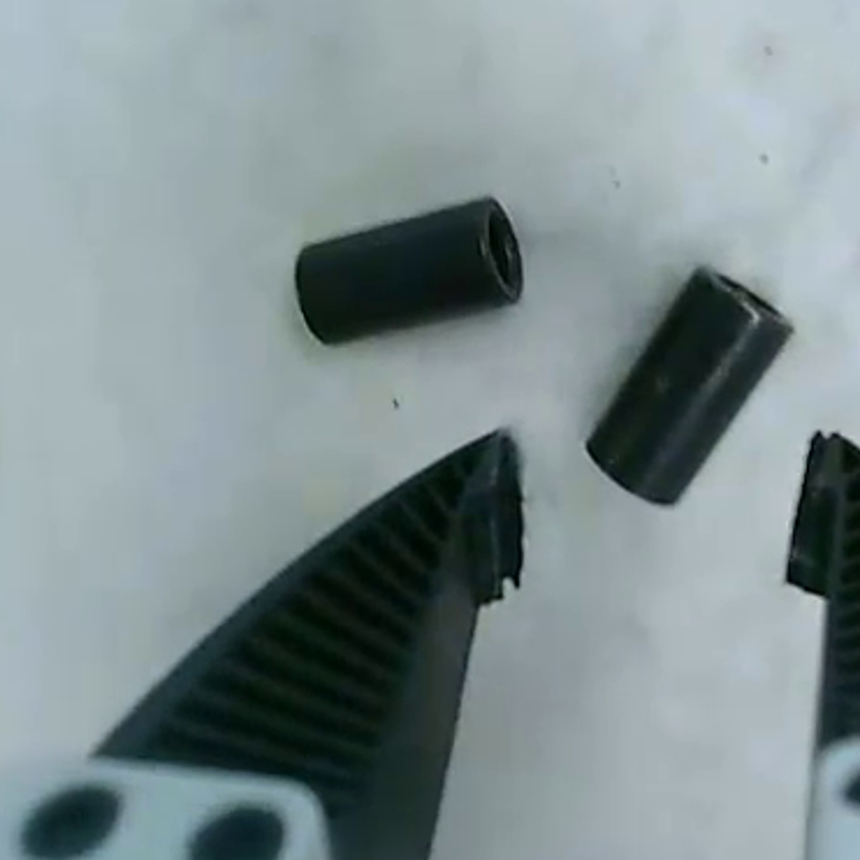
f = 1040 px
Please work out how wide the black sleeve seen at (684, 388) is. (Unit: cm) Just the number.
1.8
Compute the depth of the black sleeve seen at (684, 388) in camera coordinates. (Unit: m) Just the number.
0.167
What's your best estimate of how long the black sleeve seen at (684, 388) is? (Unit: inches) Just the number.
1.5
